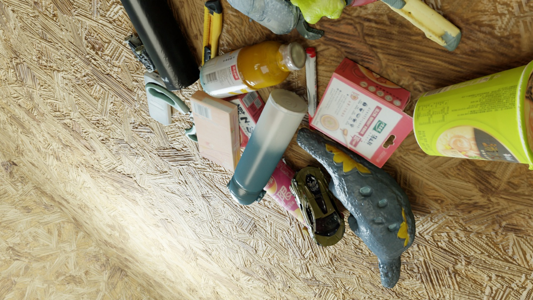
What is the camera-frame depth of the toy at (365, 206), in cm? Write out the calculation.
Opposite edges: (302, 127), (396, 284)
Real size parallel to the image plane ≈ 30.7 cm
Size in the image = √((396 − 302)² + (284 − 127)²) = 183 px
Focal length ≈ 380 px
Distance from the camera = focal length × real size / size in the image = 380 × 30.7 / 183 = 63.7 cm
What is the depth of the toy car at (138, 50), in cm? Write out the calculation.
Opposite edges: (129, 35), (152, 72)
Real size parallel to the image plane ≈ 8.1 cm
Size in the image = √((152 − 129)² + (72 − 35)²) = 44 px
Distance from the camera = focal length × real size / size in the image = 380 × 8.1 / 44 = 70.0 cm
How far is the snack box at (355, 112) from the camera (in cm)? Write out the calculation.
Opposite edges: (326, 87), (407, 135)
Real size parallel to the image plane ≈ 13.5 cm
Size in the image = √((407 − 326)² + (135 − 87)²) = 94 px
Distance from the camera = focal length × real size / size in the image = 380 × 13.5 / 94 = 54.6 cm
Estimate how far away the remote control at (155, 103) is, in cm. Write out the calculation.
Opposite edges: (154, 72), (162, 124)
Real size parallel to the image plane ≈ 11.3 cm
Size in the image = √((162 − 154)² + (124 − 72)²) = 53 px
Distance from the camera = focal length × real size / size in the image = 380 × 11.3 / 53 = 81.0 cm
